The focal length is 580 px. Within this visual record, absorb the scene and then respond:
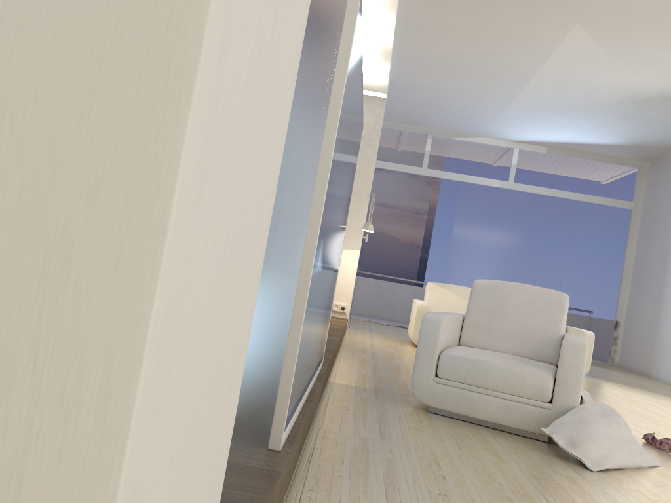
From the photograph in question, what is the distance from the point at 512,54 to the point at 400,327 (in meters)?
5.09

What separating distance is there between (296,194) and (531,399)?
2124 mm

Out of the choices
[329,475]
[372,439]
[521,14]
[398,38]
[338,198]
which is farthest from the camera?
[398,38]

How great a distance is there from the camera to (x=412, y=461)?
2.36 metres

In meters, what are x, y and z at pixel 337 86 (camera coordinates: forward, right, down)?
(1.72, 0.00, -0.49)

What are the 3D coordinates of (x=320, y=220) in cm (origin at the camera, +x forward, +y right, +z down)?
(170, -4, -9)

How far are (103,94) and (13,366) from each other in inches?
7.1

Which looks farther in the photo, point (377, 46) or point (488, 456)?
point (377, 46)

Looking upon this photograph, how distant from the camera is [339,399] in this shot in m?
3.33

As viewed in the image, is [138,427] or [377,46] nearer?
[138,427]

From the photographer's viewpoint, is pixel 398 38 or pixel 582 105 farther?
pixel 582 105

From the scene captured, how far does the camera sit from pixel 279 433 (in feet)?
5.48

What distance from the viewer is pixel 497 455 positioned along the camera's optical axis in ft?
8.82

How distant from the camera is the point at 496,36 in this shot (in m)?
6.36

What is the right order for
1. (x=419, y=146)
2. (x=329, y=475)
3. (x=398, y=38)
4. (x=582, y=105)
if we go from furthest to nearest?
(x=419, y=146) > (x=582, y=105) > (x=398, y=38) > (x=329, y=475)

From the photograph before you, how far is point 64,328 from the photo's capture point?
0.37m

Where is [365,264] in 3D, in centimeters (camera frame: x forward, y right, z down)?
(1611, 84, 35)

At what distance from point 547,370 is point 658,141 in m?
7.22

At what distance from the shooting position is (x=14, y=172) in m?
0.37

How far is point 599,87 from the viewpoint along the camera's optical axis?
7.25m

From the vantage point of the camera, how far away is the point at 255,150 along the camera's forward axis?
56 cm

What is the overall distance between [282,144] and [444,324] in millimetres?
2873

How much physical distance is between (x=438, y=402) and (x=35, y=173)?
322 cm
